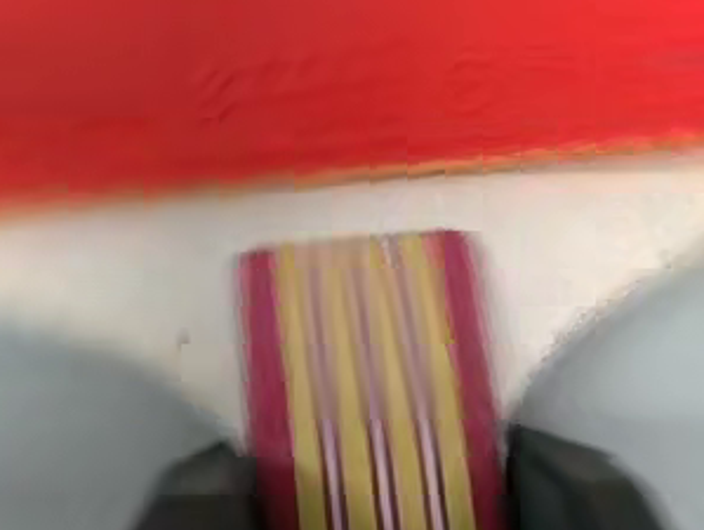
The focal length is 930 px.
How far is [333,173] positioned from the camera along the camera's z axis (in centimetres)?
10.4

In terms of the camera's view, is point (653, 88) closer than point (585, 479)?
No

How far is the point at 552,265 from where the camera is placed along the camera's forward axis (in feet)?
0.33

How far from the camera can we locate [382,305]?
9.3 centimetres

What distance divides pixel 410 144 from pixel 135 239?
3.2cm

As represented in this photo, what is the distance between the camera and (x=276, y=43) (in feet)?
0.35

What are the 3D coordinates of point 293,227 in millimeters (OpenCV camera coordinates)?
(-6, -4, 101)

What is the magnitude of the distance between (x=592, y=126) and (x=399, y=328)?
3.4 cm

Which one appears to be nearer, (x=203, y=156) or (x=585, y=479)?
(x=585, y=479)

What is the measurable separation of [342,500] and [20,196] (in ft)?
0.17

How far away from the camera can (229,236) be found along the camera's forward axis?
101 millimetres

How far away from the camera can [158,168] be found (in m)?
0.10

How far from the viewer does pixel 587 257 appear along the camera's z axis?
4.02 inches

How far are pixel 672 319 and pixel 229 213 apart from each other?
57 millimetres

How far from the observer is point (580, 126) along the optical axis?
106mm

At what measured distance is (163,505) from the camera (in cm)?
7.2

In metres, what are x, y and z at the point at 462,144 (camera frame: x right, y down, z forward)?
(0.012, -0.013, 0.105)

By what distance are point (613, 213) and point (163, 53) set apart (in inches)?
2.08

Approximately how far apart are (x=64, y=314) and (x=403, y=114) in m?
0.04

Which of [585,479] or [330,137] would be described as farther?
[330,137]

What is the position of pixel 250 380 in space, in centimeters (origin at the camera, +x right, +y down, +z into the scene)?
(-1.0, 1.1, 9.1)
